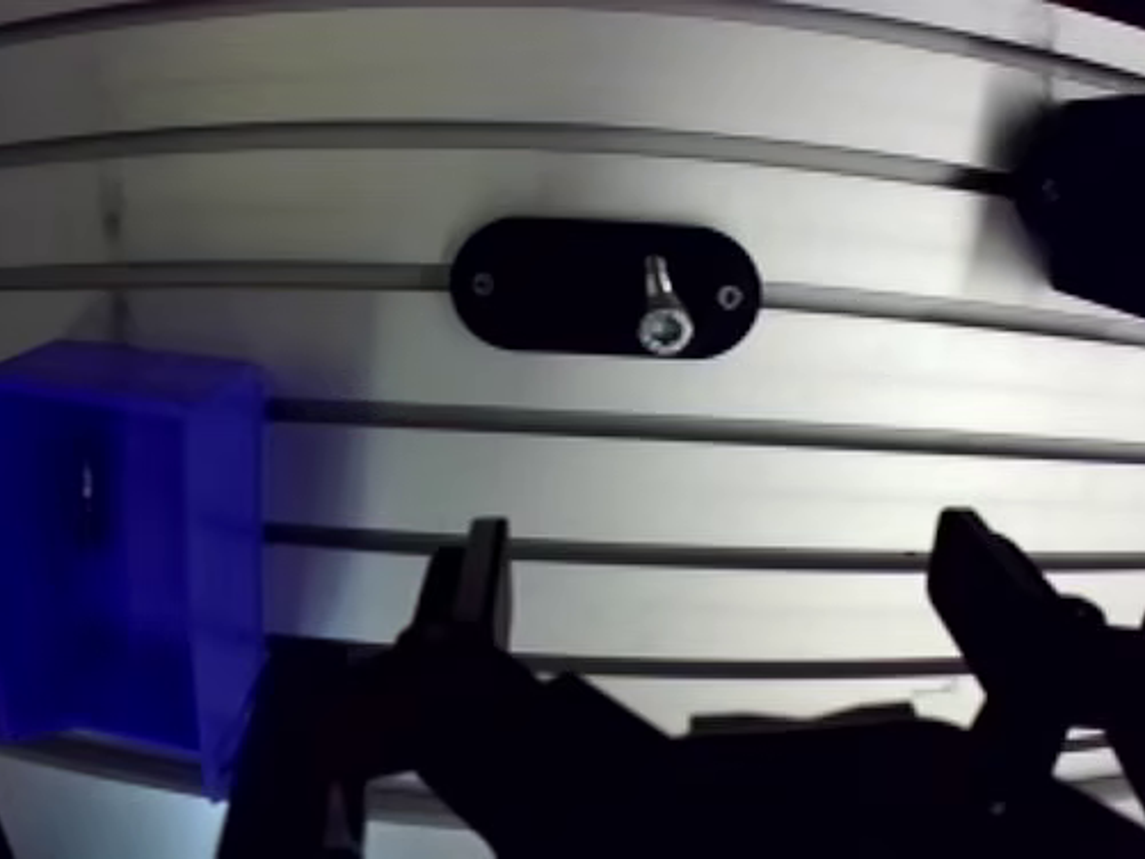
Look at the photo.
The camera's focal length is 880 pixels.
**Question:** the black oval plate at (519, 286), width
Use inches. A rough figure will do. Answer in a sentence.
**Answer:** The black oval plate at (519, 286) is approximately 2 in in width.

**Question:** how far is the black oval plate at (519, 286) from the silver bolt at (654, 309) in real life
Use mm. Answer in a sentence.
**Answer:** The silver bolt at (654, 309) and the black oval plate at (519, 286) sit about 59 mm from each other.

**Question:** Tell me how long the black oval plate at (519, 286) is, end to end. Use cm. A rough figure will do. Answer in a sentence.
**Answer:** The longest measurement of the black oval plate at (519, 286) is around 11 cm.

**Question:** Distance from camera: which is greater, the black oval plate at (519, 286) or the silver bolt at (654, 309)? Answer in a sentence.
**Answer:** Between the black oval plate at (519, 286) and the silver bolt at (654, 309), the object deeper in the scene is the black oval plate.

